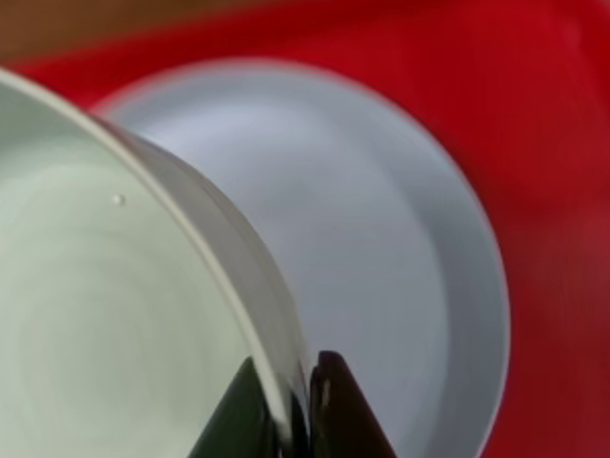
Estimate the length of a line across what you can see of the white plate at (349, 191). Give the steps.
Actual size ≈ 16.8 cm
Opposite edges: (215, 62), (500, 403)
Size in pixels = √((500 - 215)² + (403 - 62)²) = 444 px
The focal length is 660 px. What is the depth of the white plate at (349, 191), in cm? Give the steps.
Distance from the camera = focal length × actual size / size in pixels = 660 × 16.8 / 444 = 25.0 cm
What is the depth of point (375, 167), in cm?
26.0
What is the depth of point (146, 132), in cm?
25.6
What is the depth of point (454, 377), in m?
0.241
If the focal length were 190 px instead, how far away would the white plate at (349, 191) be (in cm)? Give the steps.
Distance from the camera = focal length × actual size / size in pixels = 190 × 16.8 / 444 = 7.2 cm
